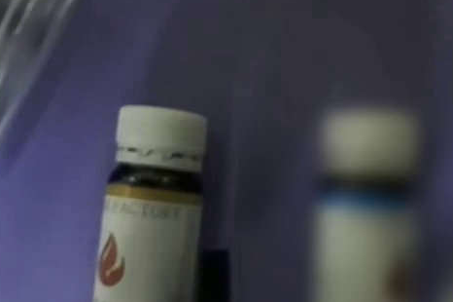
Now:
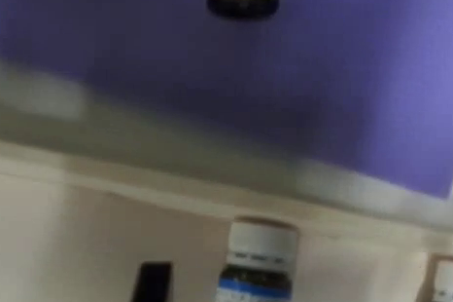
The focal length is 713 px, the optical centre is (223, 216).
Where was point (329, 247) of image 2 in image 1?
out of view
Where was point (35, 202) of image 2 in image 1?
out of view
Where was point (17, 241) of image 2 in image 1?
out of view
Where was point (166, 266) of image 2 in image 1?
on the gripper
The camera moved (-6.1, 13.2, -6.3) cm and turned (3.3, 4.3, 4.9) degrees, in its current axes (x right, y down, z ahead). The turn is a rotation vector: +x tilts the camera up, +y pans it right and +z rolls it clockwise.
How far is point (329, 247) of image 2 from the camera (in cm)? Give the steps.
In image 1: out of view, so can't triangulate
Depth: about 24.1 cm
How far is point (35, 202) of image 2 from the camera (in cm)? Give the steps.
In image 1: out of view, so can't triangulate
Depth: about 24.0 cm
